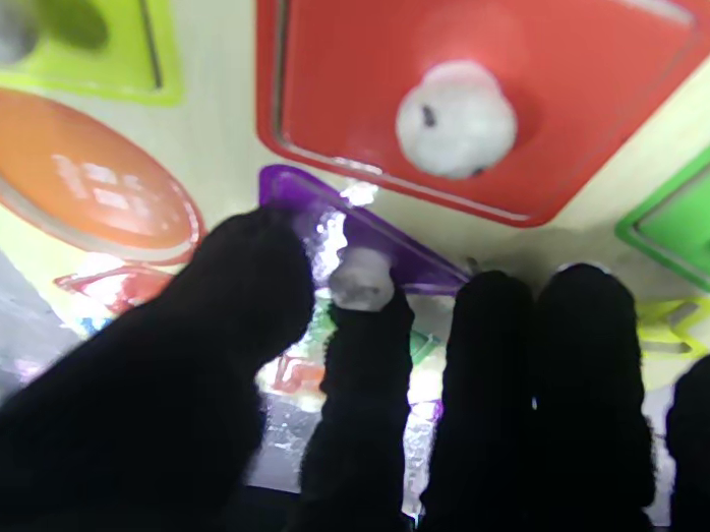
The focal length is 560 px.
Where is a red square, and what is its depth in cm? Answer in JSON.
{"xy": [483, 84], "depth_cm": 6.8}
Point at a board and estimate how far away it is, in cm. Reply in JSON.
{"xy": [218, 74], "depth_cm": 7.7}
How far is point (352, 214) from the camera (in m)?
0.103
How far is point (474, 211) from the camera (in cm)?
9.7
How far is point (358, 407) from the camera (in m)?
0.121
